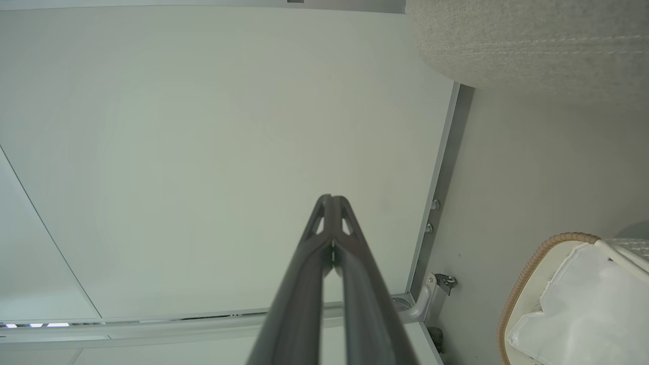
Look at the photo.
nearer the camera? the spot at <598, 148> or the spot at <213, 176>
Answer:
spot at <598, 148>
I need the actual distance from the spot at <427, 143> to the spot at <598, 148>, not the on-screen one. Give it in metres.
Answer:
0.385
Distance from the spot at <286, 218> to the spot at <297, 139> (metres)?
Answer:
0.265
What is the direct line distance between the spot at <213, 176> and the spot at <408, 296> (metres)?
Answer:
0.932
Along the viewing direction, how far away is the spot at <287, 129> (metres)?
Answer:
0.681
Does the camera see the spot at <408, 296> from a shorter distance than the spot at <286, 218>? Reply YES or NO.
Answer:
NO
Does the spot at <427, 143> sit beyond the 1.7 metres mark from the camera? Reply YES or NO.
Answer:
NO
